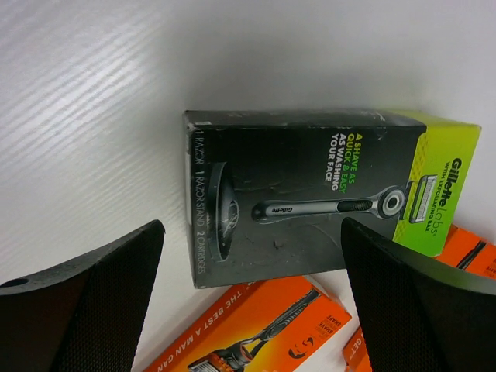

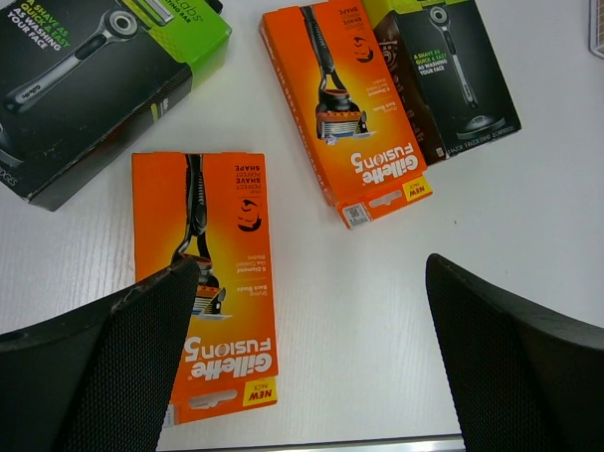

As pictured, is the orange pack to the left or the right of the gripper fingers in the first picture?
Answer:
Right.
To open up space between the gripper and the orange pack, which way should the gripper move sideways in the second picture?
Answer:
Right.
